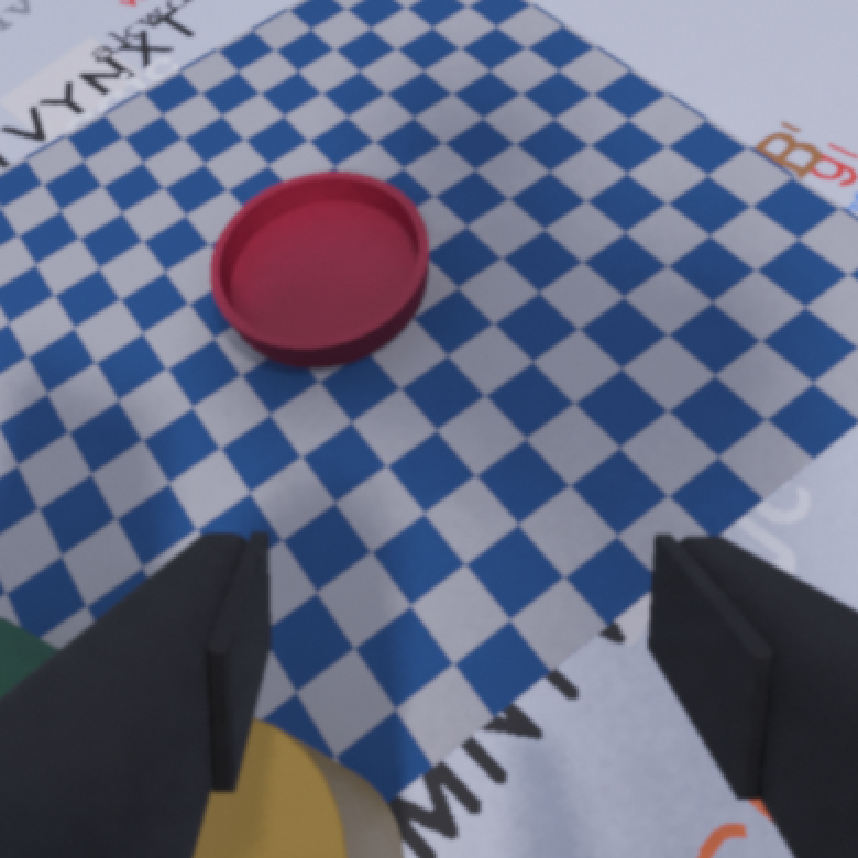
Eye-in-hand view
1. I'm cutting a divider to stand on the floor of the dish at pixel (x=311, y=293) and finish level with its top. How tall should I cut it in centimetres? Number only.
1
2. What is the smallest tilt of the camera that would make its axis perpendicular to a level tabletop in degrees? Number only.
27
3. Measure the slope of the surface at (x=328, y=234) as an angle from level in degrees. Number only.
0
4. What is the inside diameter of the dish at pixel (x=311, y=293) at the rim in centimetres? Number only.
6
